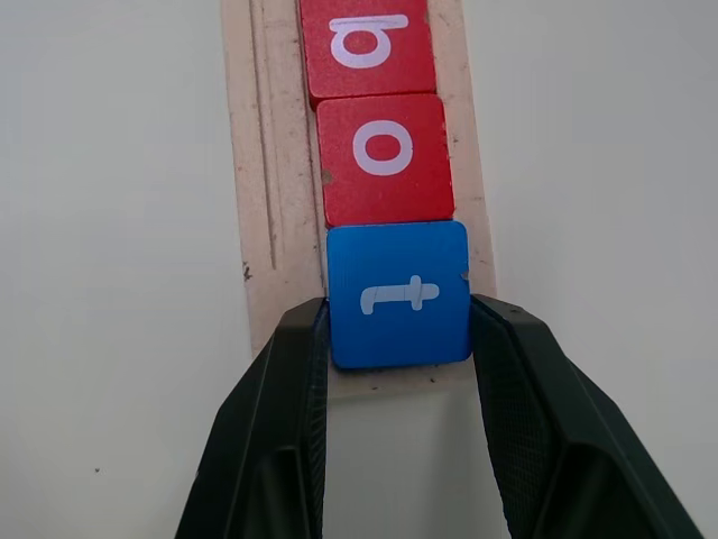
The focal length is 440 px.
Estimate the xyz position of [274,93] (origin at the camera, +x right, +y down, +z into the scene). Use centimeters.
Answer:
(-2.2, -5.0, 12.4)

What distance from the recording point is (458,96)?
131mm

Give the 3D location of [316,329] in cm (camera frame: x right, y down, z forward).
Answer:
(-0.7, 1.1, 8.0)

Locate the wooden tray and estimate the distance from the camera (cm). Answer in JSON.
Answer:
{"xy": [274, 170], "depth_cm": 12.0}

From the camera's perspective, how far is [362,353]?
94 mm

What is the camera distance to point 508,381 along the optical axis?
7.4cm

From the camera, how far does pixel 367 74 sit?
0.364 ft

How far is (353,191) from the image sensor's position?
0.108 metres

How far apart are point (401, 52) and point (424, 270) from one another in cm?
5.8

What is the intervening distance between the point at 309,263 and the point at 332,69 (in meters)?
0.050

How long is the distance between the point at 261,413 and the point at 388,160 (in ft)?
0.228

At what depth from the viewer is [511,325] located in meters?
0.077

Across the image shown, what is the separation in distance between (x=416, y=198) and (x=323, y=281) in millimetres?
32

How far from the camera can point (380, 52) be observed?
0.366ft

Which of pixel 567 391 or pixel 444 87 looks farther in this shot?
pixel 444 87

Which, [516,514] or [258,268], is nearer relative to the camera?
[516,514]

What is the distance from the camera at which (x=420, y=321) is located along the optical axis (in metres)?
0.094

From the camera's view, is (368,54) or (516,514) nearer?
(516,514)
